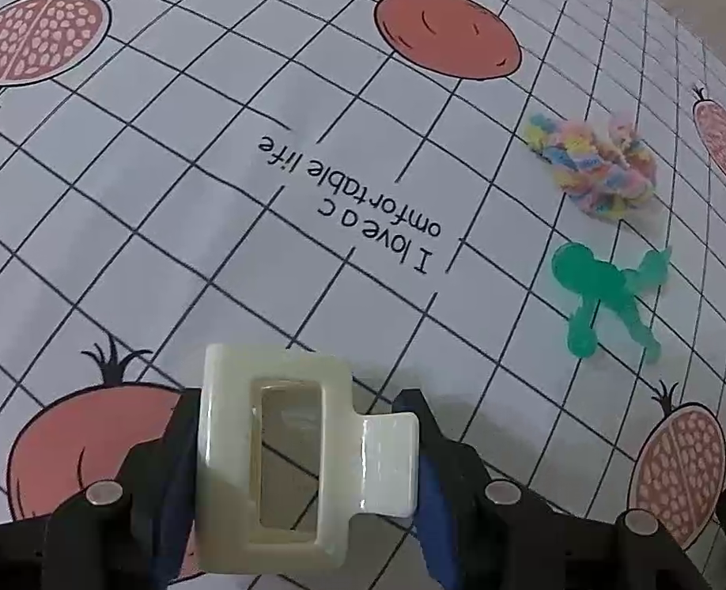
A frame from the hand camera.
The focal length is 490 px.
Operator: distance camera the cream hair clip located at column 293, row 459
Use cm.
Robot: 11.0 centimetres
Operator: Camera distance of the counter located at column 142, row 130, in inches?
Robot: 4.9 inches
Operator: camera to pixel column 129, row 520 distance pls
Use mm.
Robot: 67 millimetres
